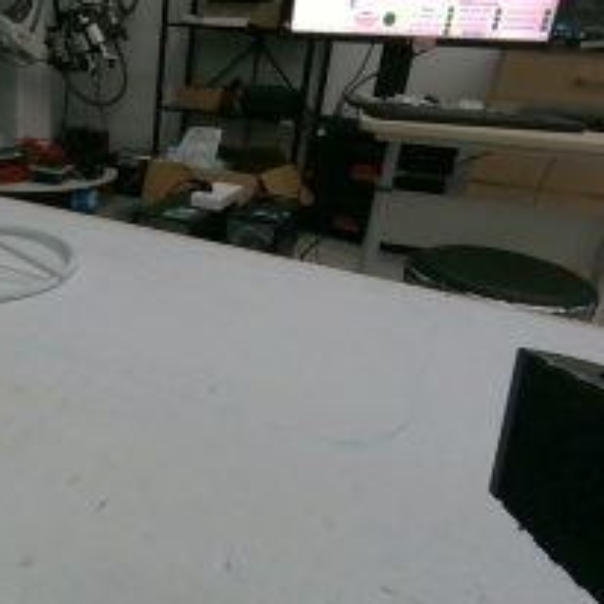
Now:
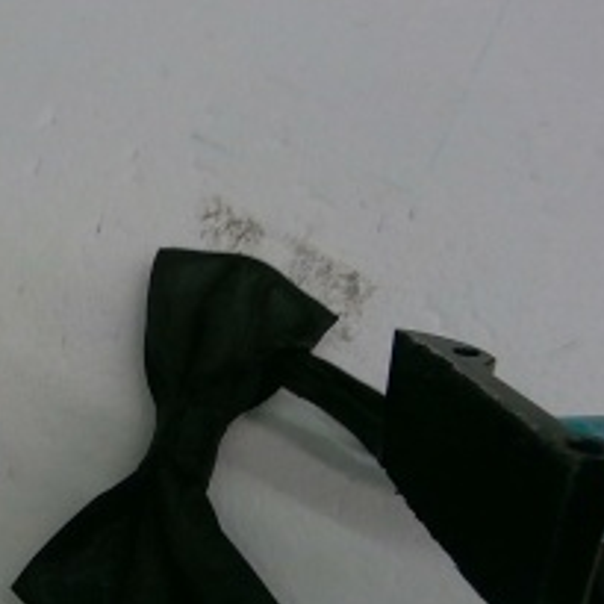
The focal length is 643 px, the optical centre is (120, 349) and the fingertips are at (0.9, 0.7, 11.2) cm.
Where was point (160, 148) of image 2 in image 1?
[351, 601]
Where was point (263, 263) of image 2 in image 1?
out of view
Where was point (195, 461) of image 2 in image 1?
out of view
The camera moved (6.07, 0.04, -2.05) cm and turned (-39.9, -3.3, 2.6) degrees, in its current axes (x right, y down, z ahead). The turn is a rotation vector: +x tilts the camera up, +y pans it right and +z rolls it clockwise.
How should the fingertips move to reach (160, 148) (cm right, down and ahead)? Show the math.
Same point in image 1: (351, 601)
Lens distortion: small
Without the rotation = (351, 601) rotated by (39.9, 3.3, -2.6) degrees = (392, 122)
Shift in x = 392 − 160 = 232 px
Pixels from centre = 392 − 120 = 272 px
Depth = (focal length × move right − pixels from centre × move ahead) ÷ shift = (643 × 6.07 − 272 × (-2.05)) ÷ 232 = (3903.01 − (-557.6)) ÷ 232 = 4460.61 ÷ 232 = 19.2 cm
Right of the camera = (x − centre x) × depth ÷ focal length = (160 − 120) × 19.2 ÷ 643 = 1.2 cm
Down from the camera = (y − centre y) × depth ÷ focal length = (148 − 349) × 19.2 ÷ 643 = -6.0 cm
From the fingertips = (right, down, depth) − fingertips = (1.2, -6.0, 19.2) − (0.9, 0.7, 11.2) = (0.3, -6.7, 8.0) cm
Between the fingers? no
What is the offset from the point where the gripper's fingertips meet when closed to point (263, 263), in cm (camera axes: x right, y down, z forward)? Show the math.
Same point in image 1: out of view, so can't triangulate
Estimated depth ≈ 16.7 cm
Right of the camera = (x − centre x) × depth ÷ focal length = (263 − 120) × 16.7 ÷ 643 = 3.7 cm
Down from the camera = (y − centre y) × depth ÷ focal length = (263 − 349) × 16.7 ÷ 643 = -2.2 cm
From the fingertips = (right, down, depth) − fingertips = (3.7, -2.2, 16.7) − (0.9, 0.7, 11.2) = (2.8, -2.9, 5.5) cm
Between the fingers? no
